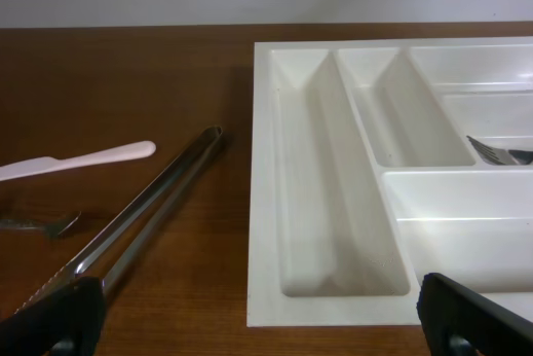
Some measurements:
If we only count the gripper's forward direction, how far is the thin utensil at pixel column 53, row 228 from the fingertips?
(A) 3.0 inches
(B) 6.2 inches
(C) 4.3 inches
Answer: (B) 6.2 inches
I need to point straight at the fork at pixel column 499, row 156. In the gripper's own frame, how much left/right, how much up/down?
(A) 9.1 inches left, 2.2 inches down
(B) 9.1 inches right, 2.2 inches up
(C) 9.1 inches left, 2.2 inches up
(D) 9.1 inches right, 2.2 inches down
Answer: (D) 9.1 inches right, 2.2 inches down
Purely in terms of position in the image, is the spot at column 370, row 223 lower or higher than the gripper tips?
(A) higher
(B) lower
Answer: (A) higher
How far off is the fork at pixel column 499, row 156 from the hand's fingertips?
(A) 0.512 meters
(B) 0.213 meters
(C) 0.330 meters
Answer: (C) 0.330 meters
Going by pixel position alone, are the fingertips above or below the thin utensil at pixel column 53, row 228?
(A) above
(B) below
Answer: (B) below
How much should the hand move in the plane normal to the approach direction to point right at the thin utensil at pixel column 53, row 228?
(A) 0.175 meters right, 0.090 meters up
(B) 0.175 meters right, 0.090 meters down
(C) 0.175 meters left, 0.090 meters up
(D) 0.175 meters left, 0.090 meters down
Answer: (D) 0.175 meters left, 0.090 meters down
